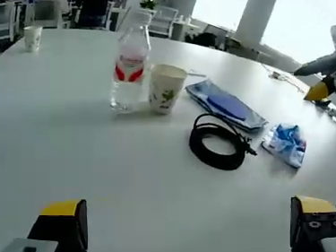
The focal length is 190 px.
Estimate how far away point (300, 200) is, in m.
0.090
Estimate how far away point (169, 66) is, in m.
0.374
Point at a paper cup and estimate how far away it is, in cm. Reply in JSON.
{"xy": [167, 88], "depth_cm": 33.5}
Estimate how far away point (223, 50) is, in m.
2.934
